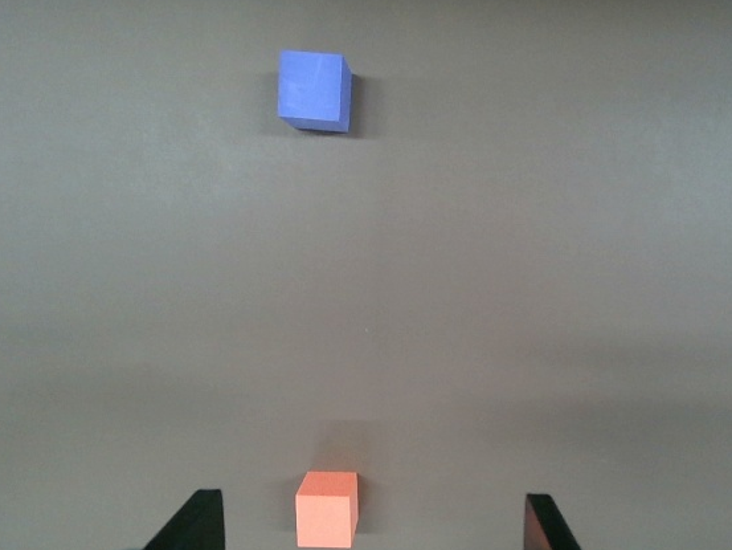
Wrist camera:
How much left-right adjustment before the fingers are lined up with the blue block at <313, 101>? Tell me briefly.
Answer:
For the blue block at <313, 101>: 8.0 centimeters to the left.
To aim at the blue block at <313, 101>, must I shift up or down in what my camera sees? Tell me briefly.
Answer:
Up, in its own frame.
Is the gripper going to be short of the blue block at <313, 101> even after moving 24 centimeters in the direction it points? Return a boolean.
Answer:
True
